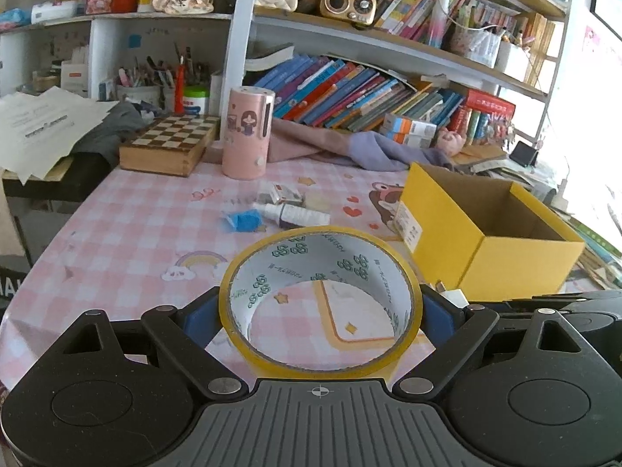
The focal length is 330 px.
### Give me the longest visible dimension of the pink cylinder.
172 millimeters.

